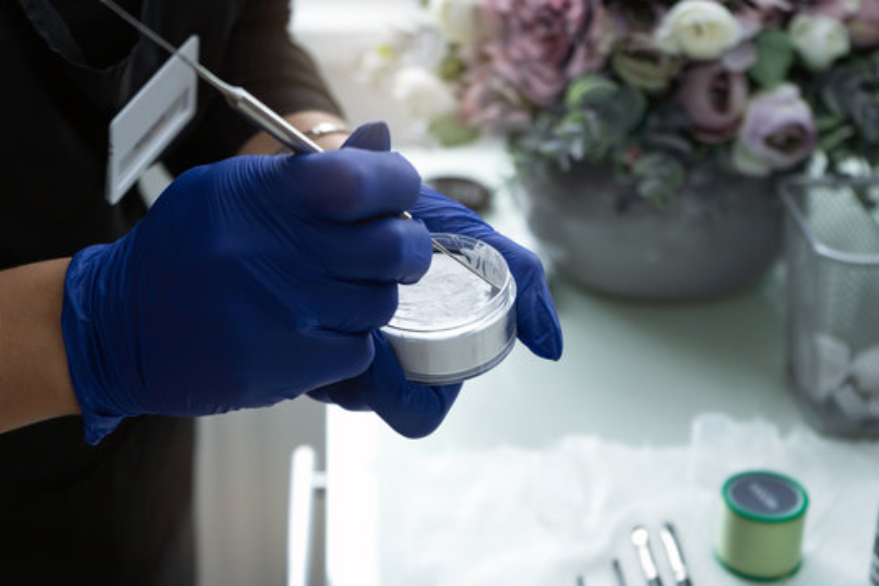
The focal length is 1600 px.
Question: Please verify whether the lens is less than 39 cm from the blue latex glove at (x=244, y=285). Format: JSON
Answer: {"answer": false}

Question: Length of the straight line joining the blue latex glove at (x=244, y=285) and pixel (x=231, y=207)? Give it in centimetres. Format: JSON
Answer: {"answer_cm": 3}

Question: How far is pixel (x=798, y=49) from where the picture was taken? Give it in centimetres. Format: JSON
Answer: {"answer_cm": 81}

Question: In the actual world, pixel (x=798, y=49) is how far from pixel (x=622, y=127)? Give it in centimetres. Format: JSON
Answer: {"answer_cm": 10}

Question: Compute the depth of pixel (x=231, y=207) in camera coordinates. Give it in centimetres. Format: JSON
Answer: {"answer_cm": 61}

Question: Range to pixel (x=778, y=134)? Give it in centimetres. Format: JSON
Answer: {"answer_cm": 81}

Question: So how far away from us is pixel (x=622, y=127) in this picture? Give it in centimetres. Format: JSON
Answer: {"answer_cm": 82}

